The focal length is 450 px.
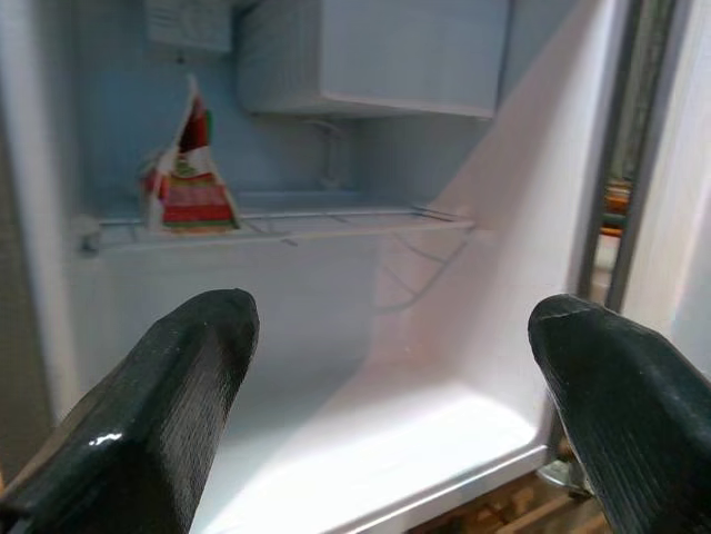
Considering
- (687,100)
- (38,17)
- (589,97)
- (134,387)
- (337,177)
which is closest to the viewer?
(134,387)

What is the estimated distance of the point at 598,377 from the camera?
0.077 meters

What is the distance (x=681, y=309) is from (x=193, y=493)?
34.6 centimetres

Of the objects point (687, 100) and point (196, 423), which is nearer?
point (196, 423)

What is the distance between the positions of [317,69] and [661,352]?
30.7 centimetres

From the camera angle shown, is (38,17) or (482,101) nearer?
(38,17)

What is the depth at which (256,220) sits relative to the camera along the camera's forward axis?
405 millimetres

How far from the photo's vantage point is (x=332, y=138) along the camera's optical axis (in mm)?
576

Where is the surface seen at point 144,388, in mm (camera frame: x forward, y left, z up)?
(60, 29, -16)

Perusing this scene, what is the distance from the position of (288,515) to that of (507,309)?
25.8cm

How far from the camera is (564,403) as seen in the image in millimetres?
88

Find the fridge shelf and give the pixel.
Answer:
[278,227]

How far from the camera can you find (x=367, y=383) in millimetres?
494

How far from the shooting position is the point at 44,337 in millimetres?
179

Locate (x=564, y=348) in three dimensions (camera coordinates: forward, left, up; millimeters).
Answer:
(88, -40, -16)

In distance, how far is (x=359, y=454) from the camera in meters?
0.389

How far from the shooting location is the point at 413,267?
52.5 centimetres

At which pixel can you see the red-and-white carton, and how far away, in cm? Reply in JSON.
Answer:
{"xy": [187, 176], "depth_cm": 32.1}

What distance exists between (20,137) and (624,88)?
379 mm
